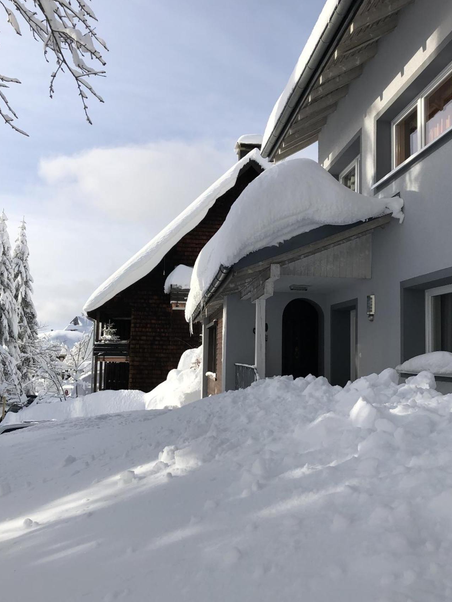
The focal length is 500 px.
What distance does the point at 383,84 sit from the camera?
749 centimetres

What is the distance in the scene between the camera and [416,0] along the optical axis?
6.54m

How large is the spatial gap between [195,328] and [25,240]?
19.5 meters

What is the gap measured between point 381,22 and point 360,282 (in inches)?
147

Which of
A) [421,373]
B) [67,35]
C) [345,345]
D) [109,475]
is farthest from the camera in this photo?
[345,345]

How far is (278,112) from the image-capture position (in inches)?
324

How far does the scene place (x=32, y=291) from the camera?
31.8 m

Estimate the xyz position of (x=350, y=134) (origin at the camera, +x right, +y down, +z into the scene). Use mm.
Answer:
(2190, -2936, 8923)

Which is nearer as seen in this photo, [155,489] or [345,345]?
[155,489]

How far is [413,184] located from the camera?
672cm

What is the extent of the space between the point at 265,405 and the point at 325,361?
5.00 metres

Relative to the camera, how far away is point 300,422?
4078 millimetres

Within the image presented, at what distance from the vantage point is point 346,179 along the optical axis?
33.0 ft

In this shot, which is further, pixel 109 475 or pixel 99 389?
pixel 99 389

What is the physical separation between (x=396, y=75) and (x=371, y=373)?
4.37 meters

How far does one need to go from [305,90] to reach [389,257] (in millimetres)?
2667

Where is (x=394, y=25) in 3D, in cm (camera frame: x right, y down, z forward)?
(235, -386, 712)

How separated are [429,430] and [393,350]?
406 centimetres

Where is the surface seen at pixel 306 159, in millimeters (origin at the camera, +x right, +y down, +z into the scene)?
(1146, -2014, 7169)

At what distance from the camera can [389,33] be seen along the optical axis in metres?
7.29

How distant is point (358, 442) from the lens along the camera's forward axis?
128 inches

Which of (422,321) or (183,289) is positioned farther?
(183,289)

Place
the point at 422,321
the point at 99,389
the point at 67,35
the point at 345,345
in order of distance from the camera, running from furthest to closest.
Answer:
the point at 99,389
the point at 345,345
the point at 422,321
the point at 67,35
